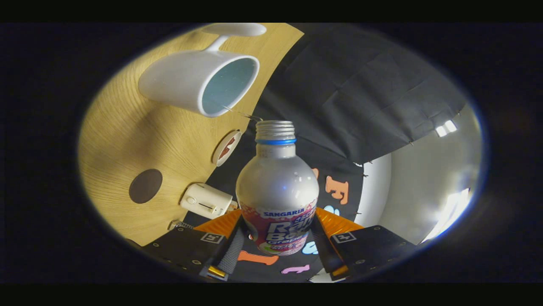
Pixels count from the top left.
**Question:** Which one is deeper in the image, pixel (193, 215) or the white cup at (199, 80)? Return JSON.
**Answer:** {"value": "pixel (193, 215)"}

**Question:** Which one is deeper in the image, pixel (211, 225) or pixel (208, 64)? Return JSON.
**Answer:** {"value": "pixel (211, 225)"}

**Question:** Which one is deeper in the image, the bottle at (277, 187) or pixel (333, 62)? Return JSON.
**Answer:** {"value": "pixel (333, 62)"}

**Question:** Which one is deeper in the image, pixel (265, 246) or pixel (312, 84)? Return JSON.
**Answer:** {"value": "pixel (312, 84)"}

